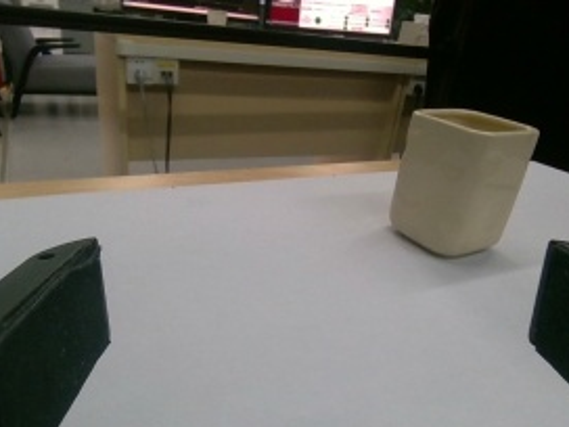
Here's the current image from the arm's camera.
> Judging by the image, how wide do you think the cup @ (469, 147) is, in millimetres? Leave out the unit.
95
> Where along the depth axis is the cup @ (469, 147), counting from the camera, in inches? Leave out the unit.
13.3
